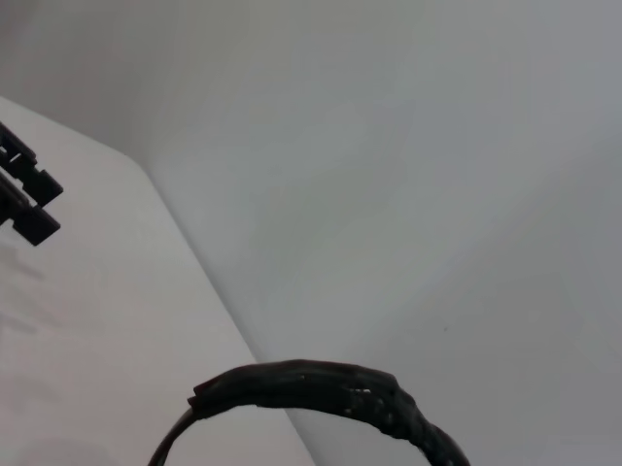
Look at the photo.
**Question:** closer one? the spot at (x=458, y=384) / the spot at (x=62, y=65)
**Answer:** the spot at (x=458, y=384)

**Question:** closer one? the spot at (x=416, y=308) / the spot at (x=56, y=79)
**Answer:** the spot at (x=416, y=308)

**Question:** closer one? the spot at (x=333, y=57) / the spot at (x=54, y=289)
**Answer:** the spot at (x=54, y=289)

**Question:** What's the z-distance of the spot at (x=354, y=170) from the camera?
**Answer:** 572 mm

